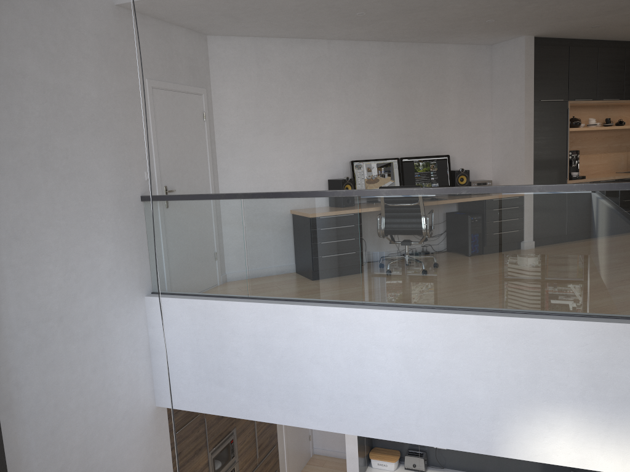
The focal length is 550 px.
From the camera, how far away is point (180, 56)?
5389mm

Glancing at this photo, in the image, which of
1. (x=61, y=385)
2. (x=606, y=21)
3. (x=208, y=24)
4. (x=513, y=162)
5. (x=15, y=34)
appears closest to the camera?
(x=15, y=34)

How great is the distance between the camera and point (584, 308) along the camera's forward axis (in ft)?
12.0

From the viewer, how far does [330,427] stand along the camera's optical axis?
442cm

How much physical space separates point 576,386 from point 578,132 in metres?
5.54

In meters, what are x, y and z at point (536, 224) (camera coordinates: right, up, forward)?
(1.50, 0.08, 3.70)

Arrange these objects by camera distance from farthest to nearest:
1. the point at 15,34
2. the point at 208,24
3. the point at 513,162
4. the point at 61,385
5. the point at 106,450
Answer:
the point at 513,162 → the point at 208,24 → the point at 106,450 → the point at 61,385 → the point at 15,34

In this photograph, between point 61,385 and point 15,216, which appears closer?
point 15,216

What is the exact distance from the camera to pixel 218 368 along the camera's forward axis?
4.74 meters

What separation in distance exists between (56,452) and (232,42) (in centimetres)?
429

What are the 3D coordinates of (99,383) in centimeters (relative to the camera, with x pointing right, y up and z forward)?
(-174, -119, 440)

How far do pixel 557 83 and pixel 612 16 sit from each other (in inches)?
46.7

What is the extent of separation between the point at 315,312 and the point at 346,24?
3.15 metres

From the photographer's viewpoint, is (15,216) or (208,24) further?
(208,24)

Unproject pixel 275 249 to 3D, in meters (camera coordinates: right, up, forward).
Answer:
(-0.32, -0.11, 4.46)

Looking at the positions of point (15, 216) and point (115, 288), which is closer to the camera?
point (15, 216)

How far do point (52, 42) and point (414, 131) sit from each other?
439cm

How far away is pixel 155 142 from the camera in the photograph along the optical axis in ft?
16.5

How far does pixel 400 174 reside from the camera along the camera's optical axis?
22.4 ft

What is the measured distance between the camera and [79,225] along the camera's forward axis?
4.20 meters

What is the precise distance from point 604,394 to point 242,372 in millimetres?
2744

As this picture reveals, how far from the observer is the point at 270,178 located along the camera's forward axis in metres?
6.29

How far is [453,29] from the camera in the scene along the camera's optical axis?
243 inches
